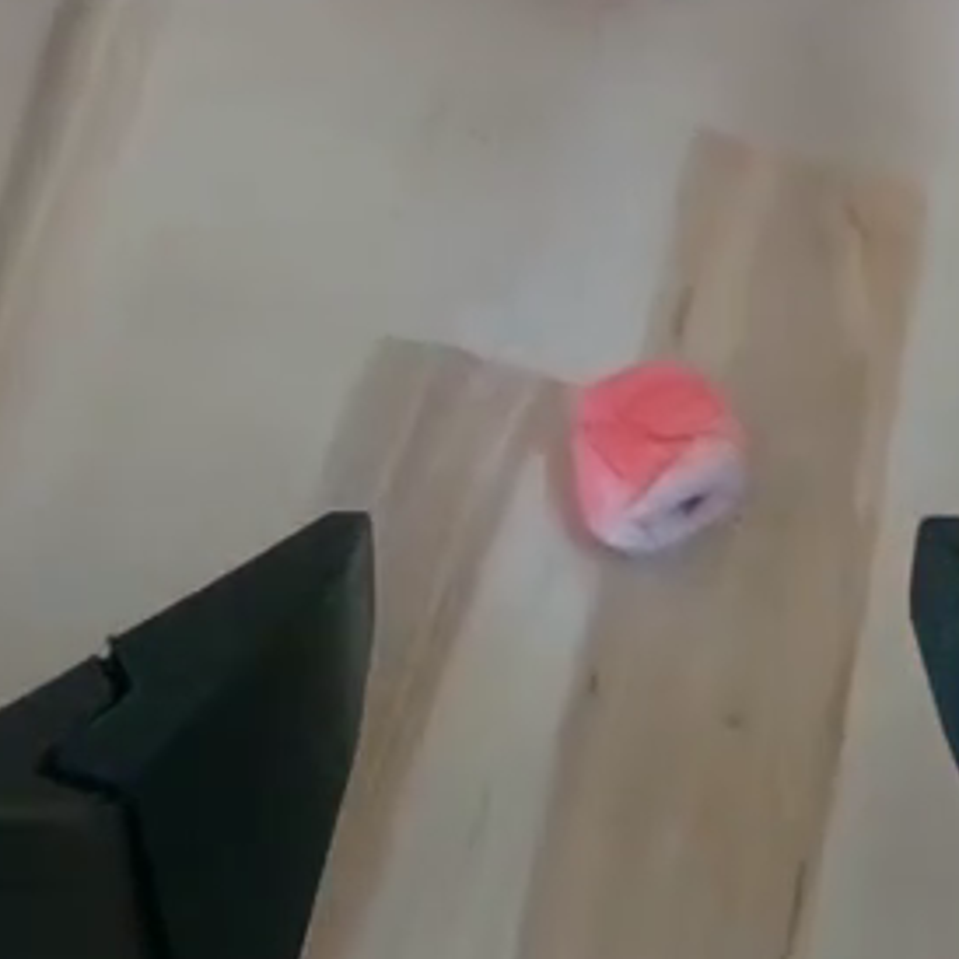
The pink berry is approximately 0.025 m in width.
